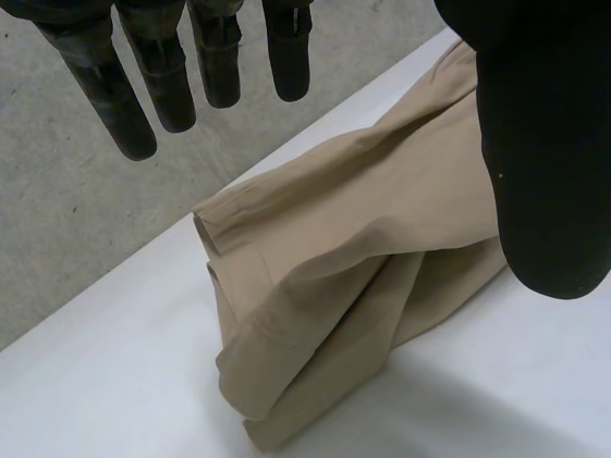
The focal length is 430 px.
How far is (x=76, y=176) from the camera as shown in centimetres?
58.9

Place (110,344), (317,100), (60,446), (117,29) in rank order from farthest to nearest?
(317,100) → (117,29) → (110,344) → (60,446)

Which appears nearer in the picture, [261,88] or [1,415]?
[1,415]

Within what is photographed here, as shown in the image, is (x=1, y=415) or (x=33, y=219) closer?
(x=1, y=415)

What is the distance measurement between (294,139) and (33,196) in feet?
1.310

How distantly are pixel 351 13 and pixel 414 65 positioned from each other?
146mm

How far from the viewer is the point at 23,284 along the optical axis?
0.573 metres

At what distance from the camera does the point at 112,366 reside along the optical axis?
0.422m

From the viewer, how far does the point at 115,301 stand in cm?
53.5

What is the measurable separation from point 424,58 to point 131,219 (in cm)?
58.7

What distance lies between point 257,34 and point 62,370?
0.556 m

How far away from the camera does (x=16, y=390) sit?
46.1 centimetres

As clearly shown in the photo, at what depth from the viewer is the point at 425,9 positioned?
2.784 ft

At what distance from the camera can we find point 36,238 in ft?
1.885

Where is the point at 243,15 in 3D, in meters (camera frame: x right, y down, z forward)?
(-0.098, -0.335, 0.676)

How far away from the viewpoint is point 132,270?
592 mm

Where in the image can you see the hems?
[276,347]

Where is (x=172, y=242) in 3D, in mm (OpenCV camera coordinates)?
(-190, 19, 607)
